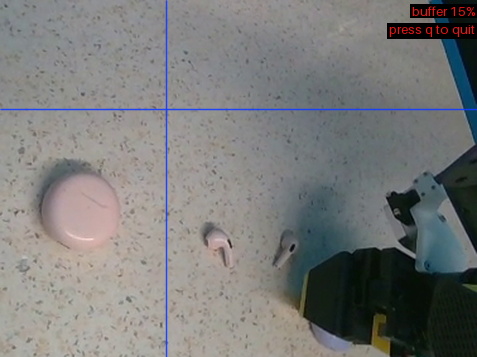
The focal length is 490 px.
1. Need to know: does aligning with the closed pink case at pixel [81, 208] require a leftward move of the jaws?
yes
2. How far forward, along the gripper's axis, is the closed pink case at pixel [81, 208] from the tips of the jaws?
0.177 m
